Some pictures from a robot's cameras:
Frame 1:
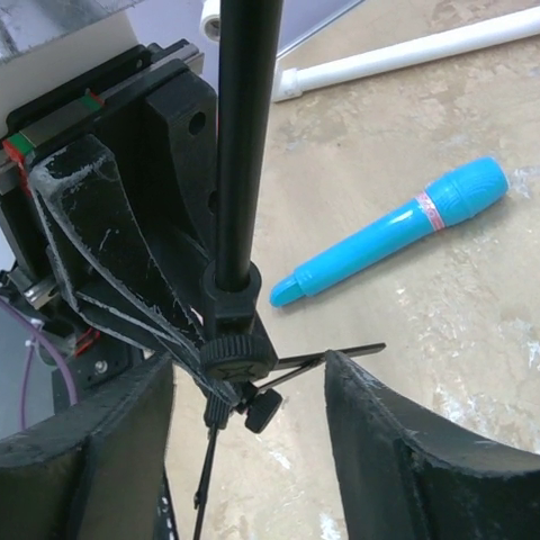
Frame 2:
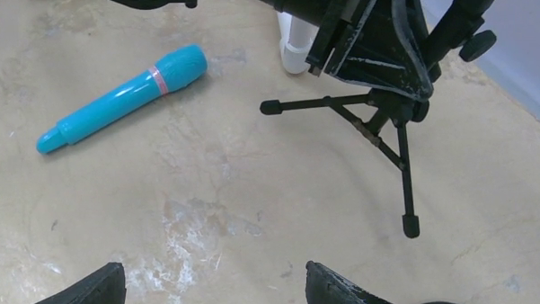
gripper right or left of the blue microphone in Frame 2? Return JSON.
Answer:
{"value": "right"}
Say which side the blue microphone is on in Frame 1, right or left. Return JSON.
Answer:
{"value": "right"}
